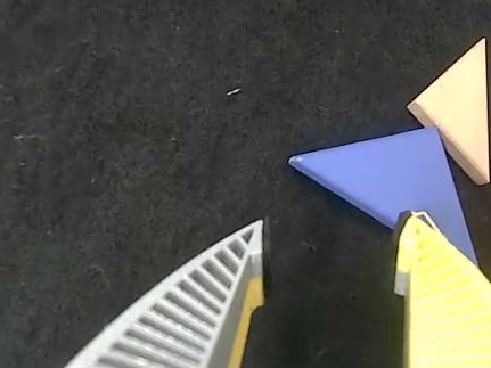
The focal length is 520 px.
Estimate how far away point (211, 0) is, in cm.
16.9
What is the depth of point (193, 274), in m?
0.11
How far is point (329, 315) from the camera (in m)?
0.15
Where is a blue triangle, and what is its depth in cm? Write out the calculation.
Pixel: (387, 176)
Edge pixels: (378, 220), (414, 130)
Apparent size = sqrt((414 - 378)**2 + (220 - 130)**2) = 97 px
True size ~ 3.0 cm
Depth = focal length * true size / apparent size = 520 * 3.0 / 97 = 16.1 cm
